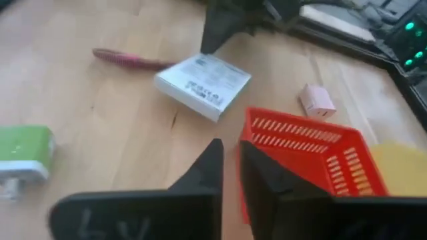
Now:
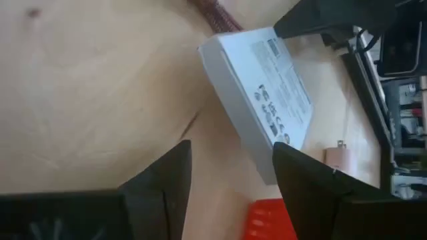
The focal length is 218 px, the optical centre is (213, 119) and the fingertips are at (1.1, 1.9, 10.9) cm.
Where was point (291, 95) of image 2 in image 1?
[221, 77]
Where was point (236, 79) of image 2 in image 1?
[173, 87]
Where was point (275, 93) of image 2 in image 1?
[204, 81]
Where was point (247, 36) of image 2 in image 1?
[177, 66]
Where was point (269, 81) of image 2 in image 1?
[198, 79]
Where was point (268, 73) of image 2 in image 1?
[196, 75]
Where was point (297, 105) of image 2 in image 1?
[227, 80]
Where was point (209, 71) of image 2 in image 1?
[162, 91]
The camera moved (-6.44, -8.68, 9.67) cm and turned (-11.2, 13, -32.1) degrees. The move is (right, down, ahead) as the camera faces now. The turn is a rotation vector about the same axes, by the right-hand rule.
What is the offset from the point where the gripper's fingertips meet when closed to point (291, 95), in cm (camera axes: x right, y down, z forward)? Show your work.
In image 1: (221, 77)
Lens distortion: small
With the camera's turn undone = (221, 77) rotated by (11.2, -13, 32.1) degrees = (207, 30)
Disparity in x = 207 - 291 = -84 px
Pixels from centre = 207 - 213 = -6 px
Depth = (focal length · move right - pixels from centre · move ahead) / disparity = (218 · (-6.44) - (-6) · 9.67) / (-84) = (-1403.92 - (-58.02)) / (-84) = -1345.9 / (-84) = 16.0 cm
Right of the camera = (x - centre x) · depth / focal length = (291 - 213) · 16.0 / 218 = 5.7 cm
Down from the camera = (y - centre y) · depth / focal length = (95 - 119) · 16.0 / 218 = -1.8 cm
From the fingertips = (right, down, depth) - fingertips = (5.7, -1.8, 16.0) - (1.1, 1.9, 10.9) = (4.6, -3.7, 5.1) cm
Between the fingers? no
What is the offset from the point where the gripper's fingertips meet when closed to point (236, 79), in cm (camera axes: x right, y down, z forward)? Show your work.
In image 1: (173, 87)
Lens distortion: small
With the camera's turn undone = (173, 87) rotated by (11.2, -13, 32.1) degrees = (157, 7)
Disparity in x = 157 - 236 = -79 px
Pixels from centre = 157 - 213 = -56 px
Depth = (focal length · move right - pixels from centre · move ahead) / disparity = (218 · (-6.44) - (-56) · 9.67) / (-79) = (-1403.92 - (-541.52)) / (-79) = -862.4 / (-79) = 10.9 cm
Right of the camera = (x - centre x) · depth / focal length = (236 - 213) · 10.9 / 218 = 1.2 cm
Down from the camera = (y - centre y) · depth / focal length = (79 - 119) · 10.9 / 218 = -2.0 cm
From the fingertips = (right, down, depth) - fingertips = (1.2, -2.0, 10.9) - (1.1, 1.9, 10.9) = (0.1, -3.9, 0.0) cm
Between the fingers? no
